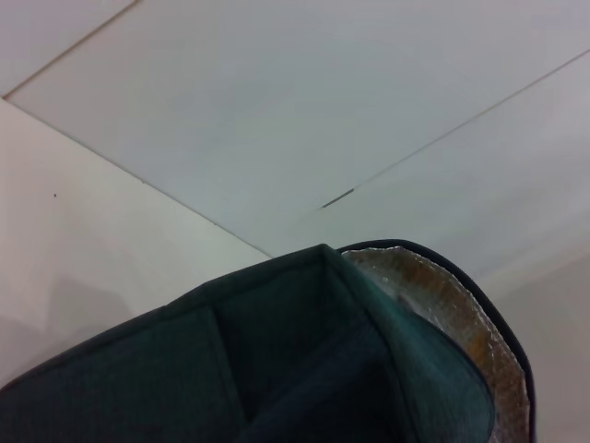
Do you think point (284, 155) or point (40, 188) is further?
point (284, 155)

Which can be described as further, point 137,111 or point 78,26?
point 137,111

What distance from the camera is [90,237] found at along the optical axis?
387mm

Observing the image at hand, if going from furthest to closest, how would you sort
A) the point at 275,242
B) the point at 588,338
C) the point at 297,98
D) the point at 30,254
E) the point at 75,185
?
the point at 588,338, the point at 275,242, the point at 297,98, the point at 75,185, the point at 30,254

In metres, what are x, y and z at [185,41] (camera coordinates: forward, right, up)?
(0.393, -0.072, 0.127)

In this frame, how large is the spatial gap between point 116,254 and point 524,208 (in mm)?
760

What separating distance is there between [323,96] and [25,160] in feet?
0.823

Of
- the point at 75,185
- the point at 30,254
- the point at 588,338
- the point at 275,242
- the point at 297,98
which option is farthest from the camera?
the point at 588,338

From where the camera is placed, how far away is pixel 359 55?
0.471 m

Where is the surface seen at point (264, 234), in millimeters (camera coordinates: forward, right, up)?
(690, -31, -13)

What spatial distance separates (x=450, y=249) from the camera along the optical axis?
100.5 cm

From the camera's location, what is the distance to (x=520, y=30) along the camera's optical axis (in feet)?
1.720

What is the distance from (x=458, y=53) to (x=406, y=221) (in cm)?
33.5

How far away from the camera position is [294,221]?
0.687 meters

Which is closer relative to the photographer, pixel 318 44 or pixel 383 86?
pixel 318 44

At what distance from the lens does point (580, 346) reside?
1.435 m

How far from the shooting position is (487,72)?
0.563 m

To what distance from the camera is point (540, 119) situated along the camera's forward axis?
696 millimetres

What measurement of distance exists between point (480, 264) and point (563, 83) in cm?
58.3

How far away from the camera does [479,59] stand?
0.539 m

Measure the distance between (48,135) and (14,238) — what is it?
0.387ft

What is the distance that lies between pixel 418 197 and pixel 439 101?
0.205 meters

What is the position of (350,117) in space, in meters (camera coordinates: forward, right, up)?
(0.541, 0.059, 0.103)
